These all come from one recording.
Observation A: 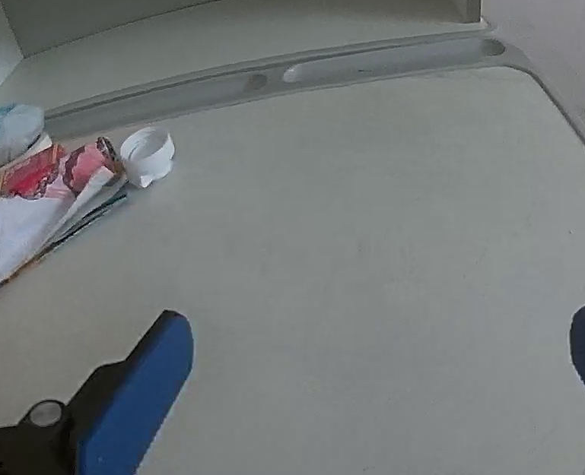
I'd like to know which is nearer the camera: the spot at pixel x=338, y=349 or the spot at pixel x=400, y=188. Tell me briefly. The spot at pixel x=338, y=349, I think.
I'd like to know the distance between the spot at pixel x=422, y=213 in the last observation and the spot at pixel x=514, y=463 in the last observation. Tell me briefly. Roughly 118 mm.
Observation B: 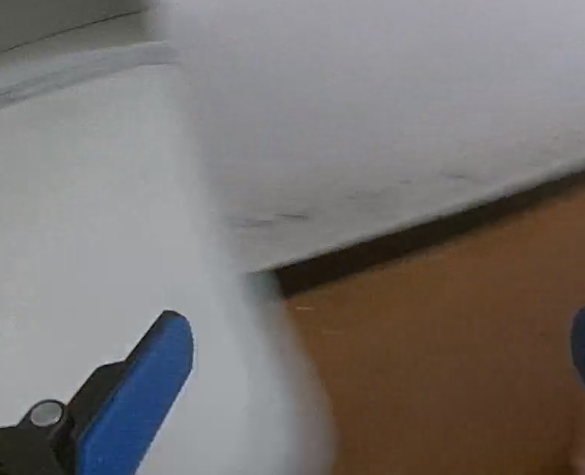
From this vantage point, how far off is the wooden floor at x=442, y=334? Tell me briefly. Roughly 929 mm.
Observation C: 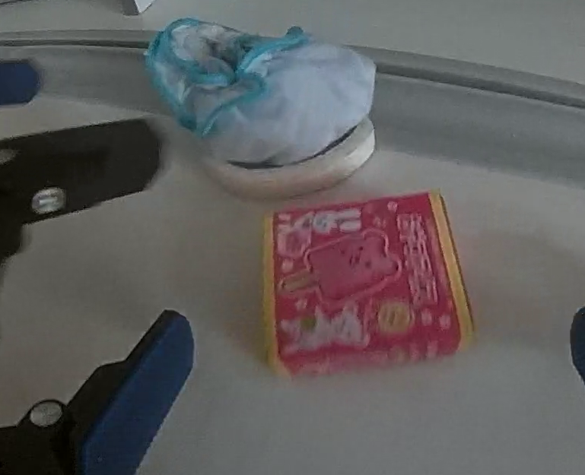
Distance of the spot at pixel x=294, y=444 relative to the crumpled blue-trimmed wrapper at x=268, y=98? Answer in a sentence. That's roughly 94 mm.
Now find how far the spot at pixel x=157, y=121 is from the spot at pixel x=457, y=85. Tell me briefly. ~125 mm
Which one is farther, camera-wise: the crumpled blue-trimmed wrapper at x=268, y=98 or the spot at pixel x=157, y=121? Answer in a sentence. The spot at pixel x=157, y=121 is the more distant one.
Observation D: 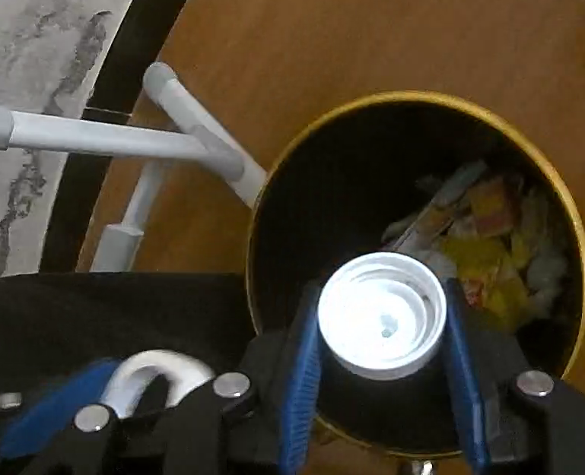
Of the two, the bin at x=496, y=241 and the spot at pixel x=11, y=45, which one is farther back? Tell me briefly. Looks like the spot at pixel x=11, y=45.
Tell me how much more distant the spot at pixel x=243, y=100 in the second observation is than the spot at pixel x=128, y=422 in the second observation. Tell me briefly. 657 mm behind.
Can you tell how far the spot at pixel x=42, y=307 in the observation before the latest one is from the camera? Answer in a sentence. The depth is 153 mm.
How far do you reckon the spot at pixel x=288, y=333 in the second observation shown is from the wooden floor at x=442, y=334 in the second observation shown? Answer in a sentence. I get 321 mm.
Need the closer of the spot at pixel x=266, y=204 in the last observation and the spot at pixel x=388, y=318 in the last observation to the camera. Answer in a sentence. The nearer one is the spot at pixel x=388, y=318 in the last observation.
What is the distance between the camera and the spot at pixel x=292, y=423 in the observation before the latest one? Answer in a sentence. It's roughly 118 mm from the lens.
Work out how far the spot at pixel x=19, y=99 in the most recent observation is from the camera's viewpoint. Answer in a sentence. I'd say 707 mm.
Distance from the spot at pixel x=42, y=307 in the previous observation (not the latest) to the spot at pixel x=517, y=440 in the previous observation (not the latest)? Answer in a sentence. That's roughly 158 mm.
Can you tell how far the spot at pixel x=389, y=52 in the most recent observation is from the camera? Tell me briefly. 540 mm, roughly.
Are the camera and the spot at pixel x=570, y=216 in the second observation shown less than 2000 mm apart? Yes
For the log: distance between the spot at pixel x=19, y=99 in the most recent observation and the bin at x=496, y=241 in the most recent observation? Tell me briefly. 786 mm or so.
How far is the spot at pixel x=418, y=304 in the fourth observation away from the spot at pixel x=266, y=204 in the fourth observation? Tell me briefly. Somewhere around 220 mm.
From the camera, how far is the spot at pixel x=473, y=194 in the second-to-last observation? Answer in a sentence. I'd say 142 mm.
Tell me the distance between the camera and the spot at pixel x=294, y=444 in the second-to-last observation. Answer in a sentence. It's roughly 115 mm from the lens.
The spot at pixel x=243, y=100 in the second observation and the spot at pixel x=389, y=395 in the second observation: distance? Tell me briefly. Straight line: 594 mm.
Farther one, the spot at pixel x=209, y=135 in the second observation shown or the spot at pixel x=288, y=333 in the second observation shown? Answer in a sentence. The spot at pixel x=288, y=333 in the second observation shown lies farther out.
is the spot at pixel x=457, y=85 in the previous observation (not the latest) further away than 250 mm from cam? No
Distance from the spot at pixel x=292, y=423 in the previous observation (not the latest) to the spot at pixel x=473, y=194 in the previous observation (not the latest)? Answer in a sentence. That's roughly 90 mm.
